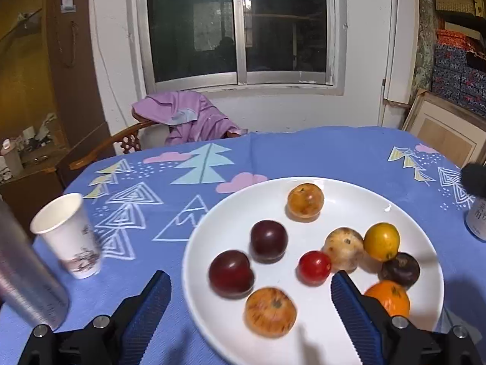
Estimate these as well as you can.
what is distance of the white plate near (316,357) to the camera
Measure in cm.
15.6
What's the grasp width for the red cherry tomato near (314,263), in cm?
3.1
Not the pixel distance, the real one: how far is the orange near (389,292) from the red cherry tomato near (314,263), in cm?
7.1
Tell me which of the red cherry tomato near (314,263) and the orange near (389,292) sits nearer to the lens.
orange
